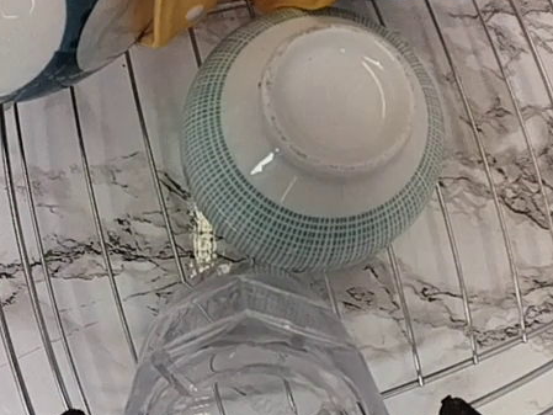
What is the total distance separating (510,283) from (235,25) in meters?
0.20

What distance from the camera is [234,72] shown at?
136 millimetres

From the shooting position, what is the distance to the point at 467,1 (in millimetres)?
223

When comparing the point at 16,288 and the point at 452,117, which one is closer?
the point at 16,288

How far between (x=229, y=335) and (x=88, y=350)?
136 mm

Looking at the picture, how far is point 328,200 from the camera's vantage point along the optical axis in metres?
0.13

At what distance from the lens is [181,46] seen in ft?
0.68

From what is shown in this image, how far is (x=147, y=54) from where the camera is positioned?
20.6 cm

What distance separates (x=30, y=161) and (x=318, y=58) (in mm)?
162

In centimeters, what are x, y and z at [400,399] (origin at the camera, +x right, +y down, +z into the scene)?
(6.6, 9.9, 20.0)

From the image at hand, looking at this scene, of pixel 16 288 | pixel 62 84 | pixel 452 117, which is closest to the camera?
pixel 62 84

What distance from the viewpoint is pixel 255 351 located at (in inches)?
3.56

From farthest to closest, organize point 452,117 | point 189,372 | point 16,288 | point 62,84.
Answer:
point 452,117, point 16,288, point 62,84, point 189,372

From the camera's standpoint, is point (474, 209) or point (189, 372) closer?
point (189, 372)

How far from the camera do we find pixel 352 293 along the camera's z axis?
20.2cm

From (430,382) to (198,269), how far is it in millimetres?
134

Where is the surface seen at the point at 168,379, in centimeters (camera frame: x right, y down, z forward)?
(-2.4, 3.8, 8.6)

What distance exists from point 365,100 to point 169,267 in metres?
0.12

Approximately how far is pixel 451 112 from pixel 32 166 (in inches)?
8.86

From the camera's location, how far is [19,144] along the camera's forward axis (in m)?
0.20

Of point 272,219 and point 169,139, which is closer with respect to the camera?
point 272,219

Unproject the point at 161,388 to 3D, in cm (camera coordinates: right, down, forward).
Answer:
(-2.5, 4.0, 8.6)

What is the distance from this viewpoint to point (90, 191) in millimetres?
174
